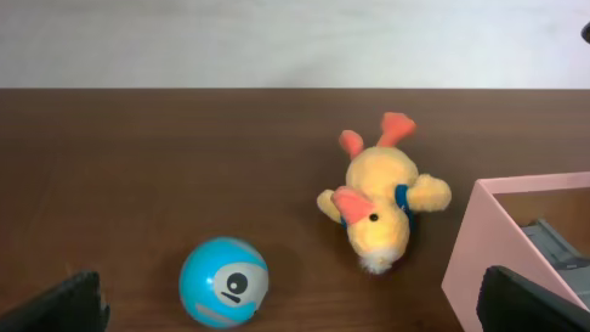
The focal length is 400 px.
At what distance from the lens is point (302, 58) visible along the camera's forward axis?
23.36 inches

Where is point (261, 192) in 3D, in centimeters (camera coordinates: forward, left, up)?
(40.0, 3.4, -2.7)

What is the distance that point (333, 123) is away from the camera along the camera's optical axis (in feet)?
1.724

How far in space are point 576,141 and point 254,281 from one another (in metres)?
0.472

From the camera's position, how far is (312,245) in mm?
342

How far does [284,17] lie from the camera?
55.8 cm

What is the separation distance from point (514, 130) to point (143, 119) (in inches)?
19.41

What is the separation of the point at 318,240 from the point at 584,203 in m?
0.196

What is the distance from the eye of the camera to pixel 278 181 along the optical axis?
1.359ft

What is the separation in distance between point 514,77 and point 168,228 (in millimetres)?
576

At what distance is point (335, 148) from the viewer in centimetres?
47.2

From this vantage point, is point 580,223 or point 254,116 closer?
point 580,223

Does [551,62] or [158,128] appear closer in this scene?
[158,128]

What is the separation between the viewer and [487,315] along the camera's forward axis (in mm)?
94

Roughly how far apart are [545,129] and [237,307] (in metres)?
0.488

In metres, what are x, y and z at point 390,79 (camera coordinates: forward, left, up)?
(0.618, -0.151, 0.136)

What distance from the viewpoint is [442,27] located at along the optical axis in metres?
0.577

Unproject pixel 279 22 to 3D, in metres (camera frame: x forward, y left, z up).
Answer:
(0.562, 0.022, 0.207)

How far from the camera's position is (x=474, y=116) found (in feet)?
1.815

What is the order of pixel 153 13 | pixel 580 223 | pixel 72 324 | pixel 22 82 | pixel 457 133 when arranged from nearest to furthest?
pixel 72 324, pixel 580 223, pixel 457 133, pixel 153 13, pixel 22 82

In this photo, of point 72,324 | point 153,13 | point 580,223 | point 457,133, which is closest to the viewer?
point 72,324

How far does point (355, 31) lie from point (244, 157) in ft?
0.880
